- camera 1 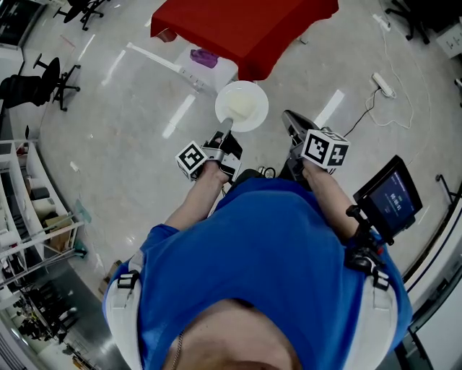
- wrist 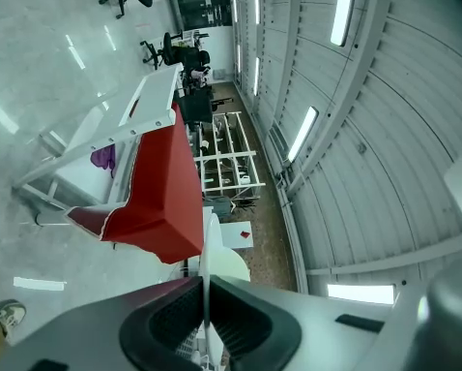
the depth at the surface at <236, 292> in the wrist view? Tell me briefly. Somewhere near 6.9 centimetres.
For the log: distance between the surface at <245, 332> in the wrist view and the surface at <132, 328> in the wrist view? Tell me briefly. About 5.9 centimetres.
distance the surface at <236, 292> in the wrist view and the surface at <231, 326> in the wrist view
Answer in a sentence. That's roughly 2.5 centimetres.
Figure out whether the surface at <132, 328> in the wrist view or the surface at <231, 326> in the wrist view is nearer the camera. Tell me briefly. Closer: the surface at <132, 328> in the wrist view
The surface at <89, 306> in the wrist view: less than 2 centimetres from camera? Nope.
